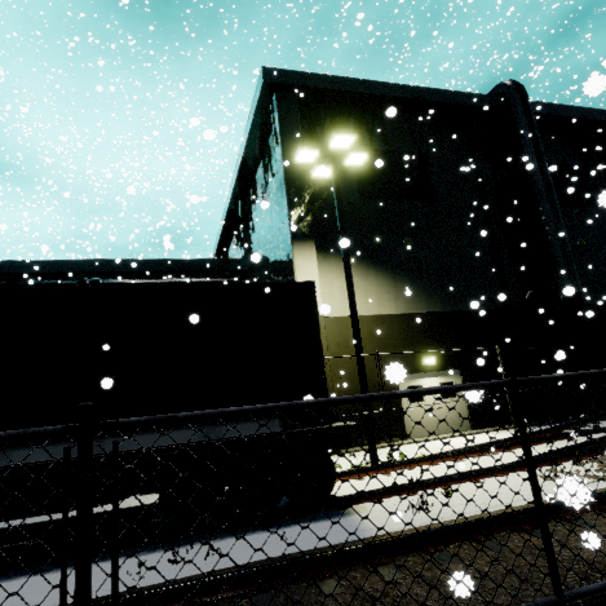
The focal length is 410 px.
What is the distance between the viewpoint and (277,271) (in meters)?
20.5

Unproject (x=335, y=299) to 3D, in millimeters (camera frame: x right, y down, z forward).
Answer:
(1284, -187, 16809)

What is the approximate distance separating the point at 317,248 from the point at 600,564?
13.8 m

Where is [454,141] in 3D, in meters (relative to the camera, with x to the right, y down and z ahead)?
(7.51, -8.10, 20.81)

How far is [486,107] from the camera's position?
17.1 meters

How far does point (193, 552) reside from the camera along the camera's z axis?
5.86m

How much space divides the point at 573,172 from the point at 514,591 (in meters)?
24.8

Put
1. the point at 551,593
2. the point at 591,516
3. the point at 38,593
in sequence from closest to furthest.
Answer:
the point at 551,593 < the point at 38,593 < the point at 591,516

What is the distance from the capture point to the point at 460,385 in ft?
7.12

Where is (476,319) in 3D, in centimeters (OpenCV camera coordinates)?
(763, 71, 1861)

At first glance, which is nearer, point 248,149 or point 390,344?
point 390,344

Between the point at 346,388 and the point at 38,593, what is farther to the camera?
the point at 346,388

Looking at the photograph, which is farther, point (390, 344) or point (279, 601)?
point (390, 344)

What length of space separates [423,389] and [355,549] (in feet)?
12.3

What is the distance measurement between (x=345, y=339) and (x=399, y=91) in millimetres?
11926

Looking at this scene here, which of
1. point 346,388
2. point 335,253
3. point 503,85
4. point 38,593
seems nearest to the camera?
point 38,593

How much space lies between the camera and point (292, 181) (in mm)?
16949

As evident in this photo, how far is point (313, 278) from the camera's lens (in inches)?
637

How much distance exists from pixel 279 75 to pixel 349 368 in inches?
497

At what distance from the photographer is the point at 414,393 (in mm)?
2074

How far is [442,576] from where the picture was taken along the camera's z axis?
4515mm

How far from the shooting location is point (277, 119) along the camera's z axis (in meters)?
17.6

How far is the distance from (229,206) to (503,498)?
2422 centimetres
